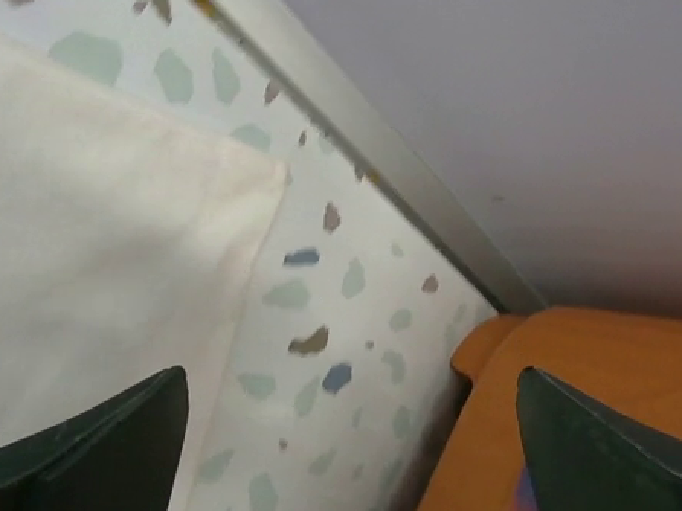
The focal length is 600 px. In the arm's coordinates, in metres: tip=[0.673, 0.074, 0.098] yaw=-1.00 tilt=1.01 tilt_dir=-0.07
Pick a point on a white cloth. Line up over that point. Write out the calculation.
White cloth: pixel (57, 240)
Going straight down, the gripper lands at: (201, 338)
Offset right in the image ≈ -0.044 m
Offset up in the image ≈ 0.034 m
Image right, in the arm's axes = (cos(yaw), sin(yaw)) = (cos(-1.00), sin(-1.00)) = (0.540, -0.841)
Image up, in the arm's axes = (-sin(yaw), cos(yaw)) = (0.841, 0.540)
Move = offset right * image right + offset up * image up = -0.044 * (0.540, -0.841) + 0.034 * (0.841, 0.540) = (0.005, 0.055) m
New position = tip + move = (0.673, 0.074) + (0.005, 0.055) = (0.678, 0.129) m
Length of the move = sqrt(0.005^2 + 0.055^2) = 0.055 m
Lined up to begin with (within 0.02 m)? 0.055 >= 0.02, so no
